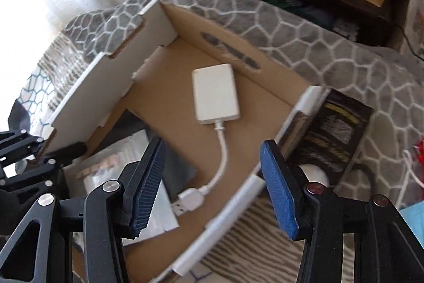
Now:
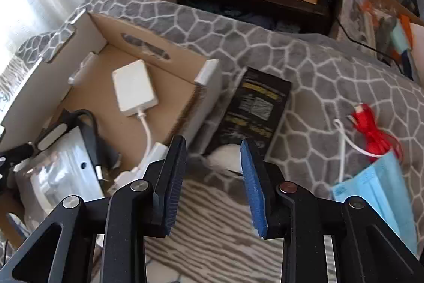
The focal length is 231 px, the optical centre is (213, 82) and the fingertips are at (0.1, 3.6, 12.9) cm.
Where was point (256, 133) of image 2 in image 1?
[335, 156]
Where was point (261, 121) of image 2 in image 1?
[341, 144]
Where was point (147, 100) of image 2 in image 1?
[230, 113]
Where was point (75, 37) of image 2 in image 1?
[144, 29]
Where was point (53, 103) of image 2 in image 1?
[111, 99]
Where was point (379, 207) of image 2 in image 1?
[423, 239]
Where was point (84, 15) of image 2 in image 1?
[156, 5]
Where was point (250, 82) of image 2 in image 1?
[334, 104]
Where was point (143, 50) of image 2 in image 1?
[224, 53]
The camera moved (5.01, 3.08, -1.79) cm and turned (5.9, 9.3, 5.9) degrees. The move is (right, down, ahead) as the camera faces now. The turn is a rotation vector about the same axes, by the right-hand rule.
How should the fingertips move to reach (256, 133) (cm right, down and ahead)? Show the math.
In image 1: (335, 156)
Lens distortion: too large to triangulate
Depth ≈ 19.4 cm
Right of the camera = (x - centre x) × depth / focal length = (256 - 213) × 19.4 / 231 = 3.6 cm
Down from the camera = (y - centre y) × depth / focal length = (133 - 82) × 19.4 / 231 = 4.3 cm
Offset = (right, down, depth) - fingertips = (3.6, 4.3, 19.4) - (0.1, 3.6, 12.9) = (3.5, 0.7, 6.5) cm
Between the fingers? no
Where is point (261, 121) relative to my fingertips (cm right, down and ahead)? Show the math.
In image 1: (341, 144)
Lens distortion: too large to triangulate
Depth ≈ 20.0 cm
Right of the camera = (x - centre x) × depth / focal length = (261 - 213) × 20.0 / 231 = 4.2 cm
Down from the camera = (y - centre y) × depth / focal length = (121 - 82) × 20.0 / 231 = 3.4 cm
Offset = (right, down, depth) - fingertips = (4.2, 3.4, 20.0) - (0.1, 3.6, 12.9) = (4.1, -0.2, 7.1) cm
Between the fingers? no
